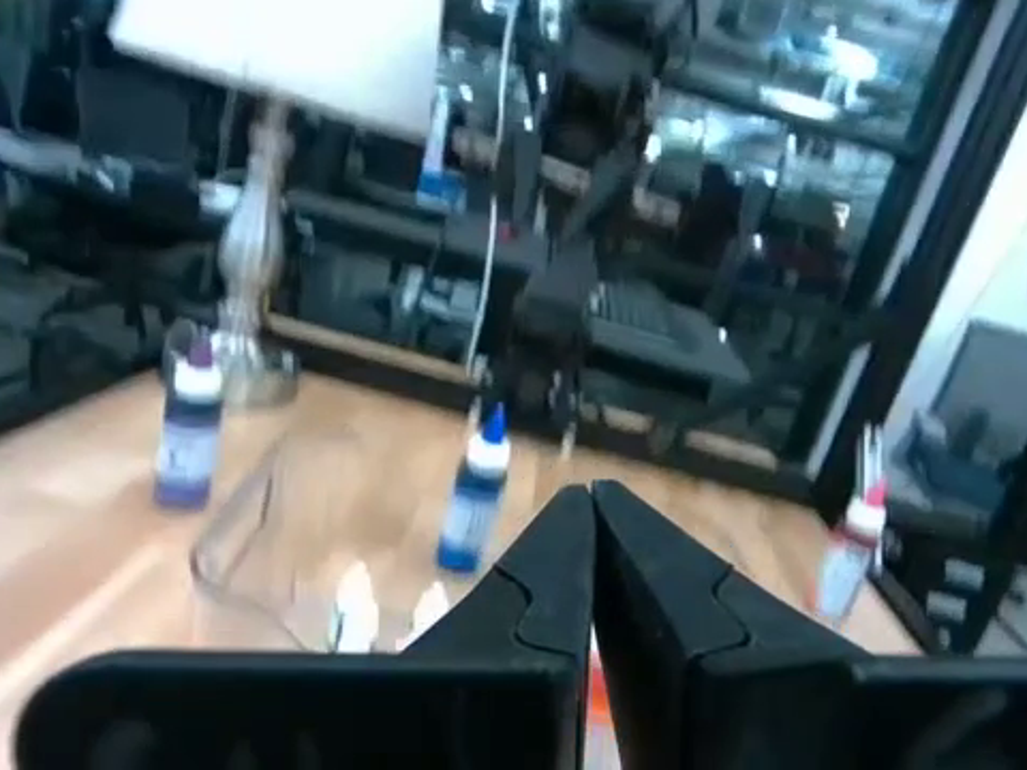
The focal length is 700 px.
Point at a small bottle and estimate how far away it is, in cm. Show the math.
Pixel: (473, 505)
Endpoints: (456, 572), (501, 407)
Span in the image = sqrt((501 - 456)**2 + (572 - 407)**2) = 171 px
Real span ~ 11.8 cm
Distance = focal length * real span / span in the image = 700 * 11.8 / 171 = 48.3 cm
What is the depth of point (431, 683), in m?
0.034
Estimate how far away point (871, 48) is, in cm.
288.6
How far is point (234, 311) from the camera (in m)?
0.668
